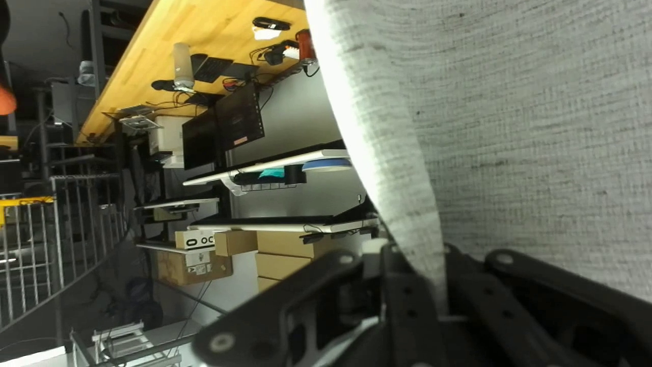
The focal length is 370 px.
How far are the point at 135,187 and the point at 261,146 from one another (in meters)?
2.12

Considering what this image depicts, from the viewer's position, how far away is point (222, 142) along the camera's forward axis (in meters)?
2.61

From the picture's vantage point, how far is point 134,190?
13.851 ft

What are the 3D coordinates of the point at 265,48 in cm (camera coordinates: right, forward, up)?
(-33.8, 204.6, 74.5)

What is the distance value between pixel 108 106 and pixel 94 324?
8.603 feet

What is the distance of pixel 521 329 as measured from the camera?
81 millimetres

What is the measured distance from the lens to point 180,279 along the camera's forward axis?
3355 mm

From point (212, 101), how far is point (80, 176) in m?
2.47

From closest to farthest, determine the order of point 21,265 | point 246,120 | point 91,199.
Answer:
point 246,120
point 21,265
point 91,199

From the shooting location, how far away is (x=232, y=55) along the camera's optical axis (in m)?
2.10

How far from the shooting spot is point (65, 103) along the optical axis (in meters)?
3.95

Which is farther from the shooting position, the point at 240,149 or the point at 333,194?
the point at 240,149

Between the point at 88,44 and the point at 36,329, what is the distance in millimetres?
2849

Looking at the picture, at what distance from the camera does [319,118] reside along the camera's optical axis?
2344 millimetres

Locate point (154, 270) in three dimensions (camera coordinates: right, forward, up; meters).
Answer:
(-2.098, 4.530, -1.049)

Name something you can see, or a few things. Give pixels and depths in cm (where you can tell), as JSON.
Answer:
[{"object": "curtain", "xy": [524, 128]}, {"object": "wooden desk", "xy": [153, 40], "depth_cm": 187.0}, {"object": "metal railing", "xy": [84, 229], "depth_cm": 424.3}]

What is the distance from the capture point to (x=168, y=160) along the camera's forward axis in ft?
11.32

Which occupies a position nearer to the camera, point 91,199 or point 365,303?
point 365,303
